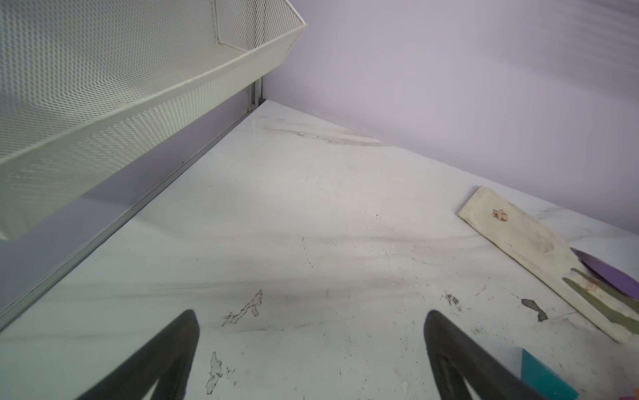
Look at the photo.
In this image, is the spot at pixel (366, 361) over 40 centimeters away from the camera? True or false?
false

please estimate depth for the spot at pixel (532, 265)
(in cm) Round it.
I'd estimate 34 centimeters.

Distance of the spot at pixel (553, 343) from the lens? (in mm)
Looks like 275 millimeters.

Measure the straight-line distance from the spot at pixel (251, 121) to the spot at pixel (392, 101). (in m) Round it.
Just about 0.30 meters.

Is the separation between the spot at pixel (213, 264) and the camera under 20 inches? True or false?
true

